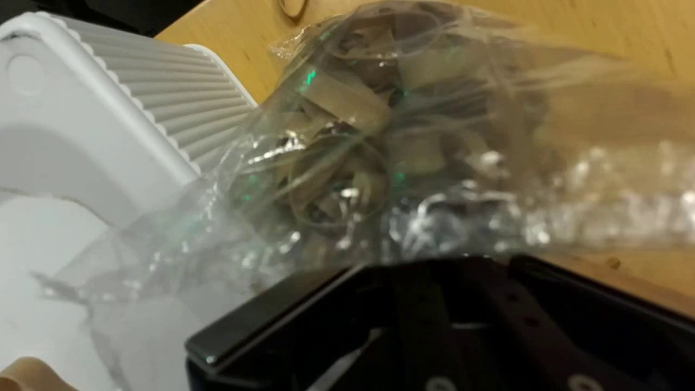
Q1. How far does the camera sit from point (222, 352)?
A1. 81 millimeters

Q2. How far does the camera sit from point (20, 96)?
A2. 136 millimeters

Q3. How far does the camera sit from point (54, 288)?
A3. 158 millimeters

Q4. How far does the camera sit from point (222, 45)?
A4. 286 millimeters

Q5. How far does the camera sit from point (222, 90)?
A5. 240 millimeters

Q6. How far does the camera sit from point (65, 98)?
A6. 135 millimeters

